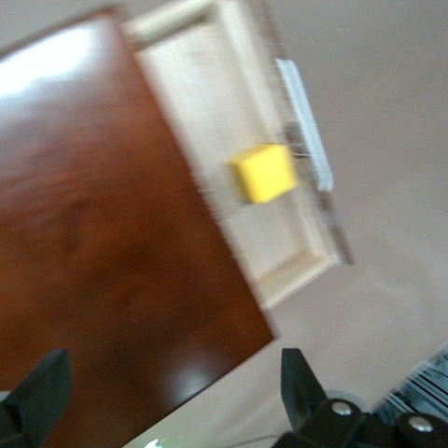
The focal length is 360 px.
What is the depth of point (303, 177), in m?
0.41
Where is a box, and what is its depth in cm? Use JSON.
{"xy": [54, 215], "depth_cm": 28.5}
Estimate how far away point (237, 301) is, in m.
0.36
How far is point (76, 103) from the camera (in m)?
0.27
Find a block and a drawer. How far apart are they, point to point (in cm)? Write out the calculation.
Block: pixel (263, 173), depth: about 40.8 cm
Drawer: pixel (213, 84), depth: about 40.0 cm
Gap across the image: about 11.3 cm
Depth gap = 40.8 - 40.0 = 0.8 cm
Total distance = sqrt(gap across the image^2 + depth gap^2) = sqrt(11.3^2 + 0.8^2) = 11.3 cm
